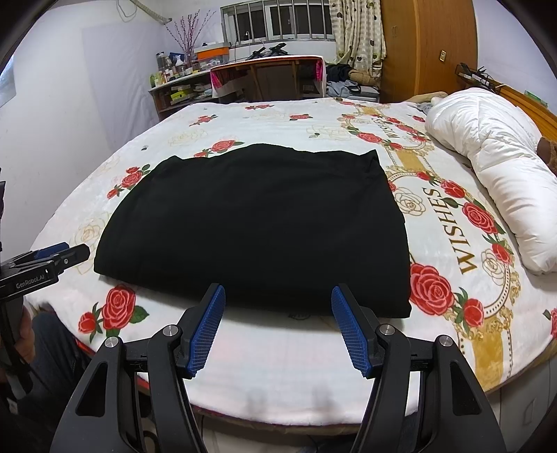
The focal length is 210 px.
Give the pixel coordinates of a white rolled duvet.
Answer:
(494, 167)

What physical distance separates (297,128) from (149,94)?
1.71m

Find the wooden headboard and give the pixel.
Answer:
(533, 105)

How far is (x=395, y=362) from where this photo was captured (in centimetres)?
5.6

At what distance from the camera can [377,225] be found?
0.27 metres

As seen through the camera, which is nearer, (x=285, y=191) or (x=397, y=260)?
(x=397, y=260)

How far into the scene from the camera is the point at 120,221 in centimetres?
32.8

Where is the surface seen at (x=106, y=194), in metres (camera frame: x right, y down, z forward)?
(-0.544, -0.126, 0.515)

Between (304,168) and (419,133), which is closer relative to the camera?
(304,168)

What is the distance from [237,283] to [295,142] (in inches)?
21.32

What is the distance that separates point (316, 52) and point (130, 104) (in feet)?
5.66

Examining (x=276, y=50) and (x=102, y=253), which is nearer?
(x=102, y=253)

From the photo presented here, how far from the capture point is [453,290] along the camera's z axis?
250 mm

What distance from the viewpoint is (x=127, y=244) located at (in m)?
0.29

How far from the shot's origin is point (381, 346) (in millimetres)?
68

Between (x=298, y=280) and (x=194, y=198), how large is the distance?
203 millimetres

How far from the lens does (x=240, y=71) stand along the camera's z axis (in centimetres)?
157.8

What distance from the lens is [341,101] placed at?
1.07 metres

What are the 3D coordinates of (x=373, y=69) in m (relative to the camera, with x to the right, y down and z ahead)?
(0.881, -1.500, 1.363)
